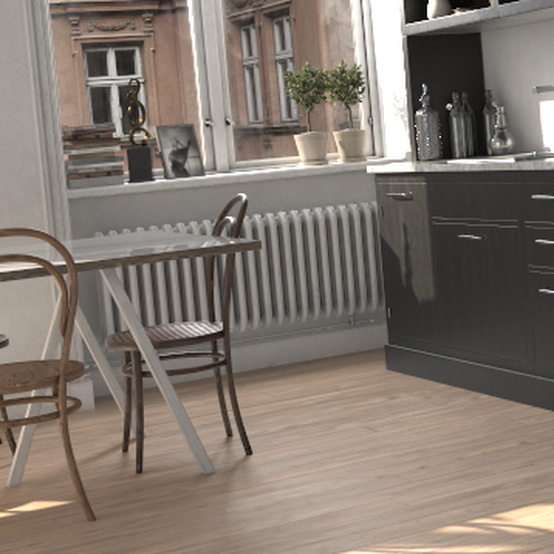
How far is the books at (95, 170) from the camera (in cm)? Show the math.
Opposite edges: (65, 171), (124, 168)
Actual size ~ 27.2 cm
Size in the image = sqrt((124 - 65)**2 + (171 - 168)**2) = 59 px
Focal length ~ 1370 px
Depth = focal length * actual size / size in the image = 1370 * 27.2 / 59 = 631.6 cm
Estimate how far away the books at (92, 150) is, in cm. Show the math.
Opposite edges: (63, 150), (121, 150)
Actual size ~ 26.5 cm
Size in the image = 121 - 63 = 58 px
Depth = focal length * actual size / size in the image = 1370 * 26.5 / 58 = 625.9 cm
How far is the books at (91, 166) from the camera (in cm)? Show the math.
Opposite edges: (65, 165), (124, 165)
Actual size ~ 27.4 cm
Size in the image = 124 - 65 = 59 px
Depth = focal length * actual size / size in the image = 1370 * 27.4 / 59 = 636.2 cm
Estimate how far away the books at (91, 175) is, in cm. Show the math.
Opposite edges: (66, 177), (124, 173)
Actual size ~ 26.9 cm
Size in the image = sqrt((124 - 66)**2 + (177 - 173)**2) = 58 px
Depth = focal length * actual size / size in the image = 1370 * 26.9 / 58 = 635.4 cm
